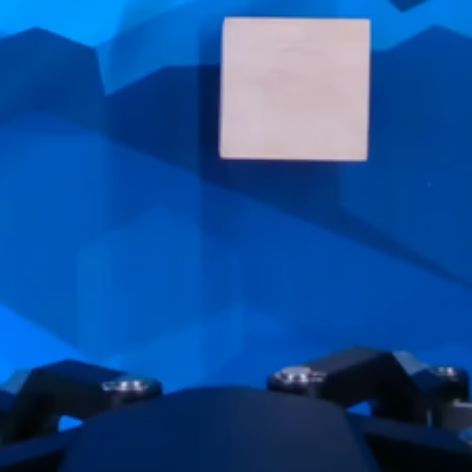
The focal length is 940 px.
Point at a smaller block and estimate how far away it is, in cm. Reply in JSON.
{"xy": [292, 59], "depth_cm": 39.1}
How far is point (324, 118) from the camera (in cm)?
39.2
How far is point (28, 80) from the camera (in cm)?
44.3
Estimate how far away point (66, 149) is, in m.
0.445
